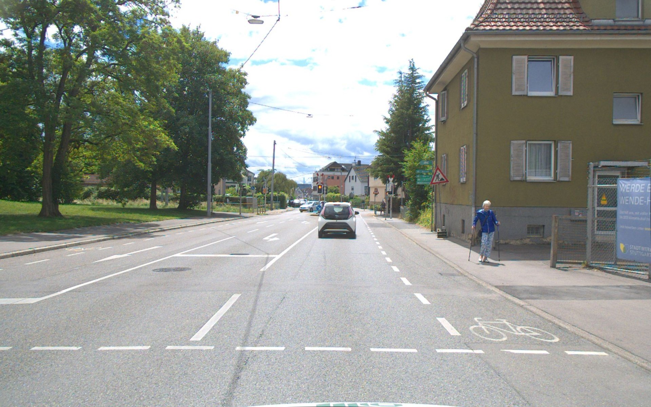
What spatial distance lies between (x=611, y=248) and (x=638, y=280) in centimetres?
217

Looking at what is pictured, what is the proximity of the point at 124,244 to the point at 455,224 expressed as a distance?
1309cm

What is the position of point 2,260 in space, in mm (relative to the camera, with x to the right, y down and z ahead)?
(-8807, 1547, 14689)

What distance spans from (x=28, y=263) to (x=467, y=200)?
570 inches

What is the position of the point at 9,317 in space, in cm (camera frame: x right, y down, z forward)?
(-426, 148, 725)

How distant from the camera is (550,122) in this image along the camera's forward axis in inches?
731

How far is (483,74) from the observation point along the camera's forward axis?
18.7m

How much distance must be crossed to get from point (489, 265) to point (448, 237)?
31.3 feet

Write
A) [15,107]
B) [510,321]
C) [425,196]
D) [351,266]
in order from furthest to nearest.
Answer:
[425,196] → [15,107] → [351,266] → [510,321]

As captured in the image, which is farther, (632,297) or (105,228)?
(105,228)

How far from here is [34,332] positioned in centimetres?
631

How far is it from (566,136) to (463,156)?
3.84 metres

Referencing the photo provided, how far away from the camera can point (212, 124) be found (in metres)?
47.6

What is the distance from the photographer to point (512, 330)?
22.0 ft

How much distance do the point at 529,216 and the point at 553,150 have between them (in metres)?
2.30

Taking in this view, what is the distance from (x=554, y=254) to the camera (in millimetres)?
16146

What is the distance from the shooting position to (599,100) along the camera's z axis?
1852 centimetres

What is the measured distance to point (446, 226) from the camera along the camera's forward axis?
24977 millimetres

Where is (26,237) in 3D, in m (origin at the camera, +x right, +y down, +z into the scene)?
(-11.44, 1.35, 20.58)

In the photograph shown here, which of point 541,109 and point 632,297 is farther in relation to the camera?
point 541,109

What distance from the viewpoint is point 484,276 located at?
11633mm

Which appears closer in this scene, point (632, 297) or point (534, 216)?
point (632, 297)

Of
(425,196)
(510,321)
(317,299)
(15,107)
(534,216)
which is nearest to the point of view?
(510,321)
